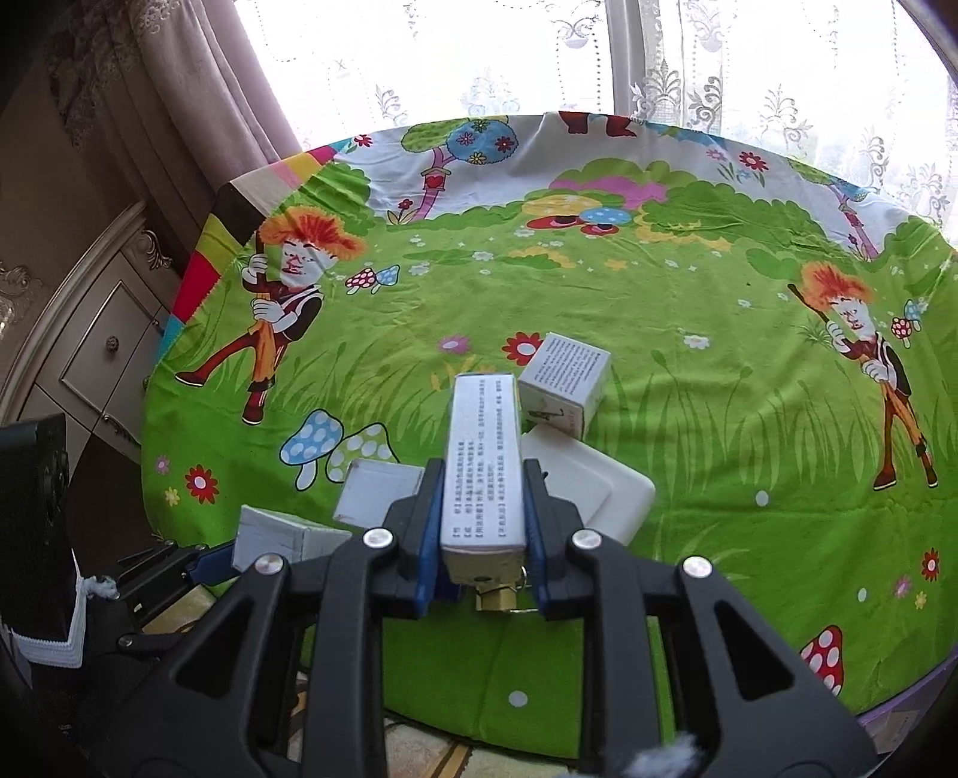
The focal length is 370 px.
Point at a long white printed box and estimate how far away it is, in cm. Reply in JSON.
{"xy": [484, 519], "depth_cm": 9.3}
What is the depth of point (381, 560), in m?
0.07
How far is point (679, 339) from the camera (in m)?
0.24
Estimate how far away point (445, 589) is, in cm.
15.6
